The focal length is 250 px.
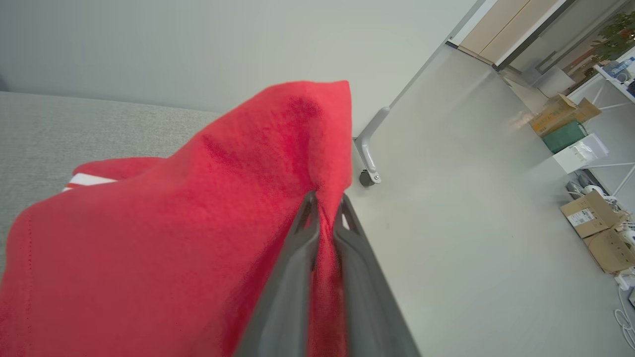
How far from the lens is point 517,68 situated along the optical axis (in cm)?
337.4

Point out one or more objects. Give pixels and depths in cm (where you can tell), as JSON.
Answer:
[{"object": "caster", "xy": [365, 178], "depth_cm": 92.5}, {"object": "garment", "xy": [198, 208]}]

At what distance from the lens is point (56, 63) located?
1.443ft

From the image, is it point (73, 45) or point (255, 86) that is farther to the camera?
point (255, 86)

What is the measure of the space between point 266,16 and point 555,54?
178.50 inches

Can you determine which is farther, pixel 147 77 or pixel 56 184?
pixel 147 77

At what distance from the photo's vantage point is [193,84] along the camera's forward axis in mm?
566

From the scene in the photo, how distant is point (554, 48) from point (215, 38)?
4.52m

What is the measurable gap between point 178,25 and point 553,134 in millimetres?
3141

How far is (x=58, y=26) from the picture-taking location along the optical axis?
39.2 cm

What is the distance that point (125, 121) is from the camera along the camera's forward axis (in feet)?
0.88

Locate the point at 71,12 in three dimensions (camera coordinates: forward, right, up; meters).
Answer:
(0.383, -0.416, 0.279)

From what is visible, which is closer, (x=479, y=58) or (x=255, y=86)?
(x=255, y=86)

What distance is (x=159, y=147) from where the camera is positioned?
0.27 m

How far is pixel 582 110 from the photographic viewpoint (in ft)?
6.93

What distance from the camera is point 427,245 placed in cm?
87.3

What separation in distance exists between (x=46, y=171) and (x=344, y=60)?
0.60m

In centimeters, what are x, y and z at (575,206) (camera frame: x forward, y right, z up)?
(154.8, 168.9, -18.6)
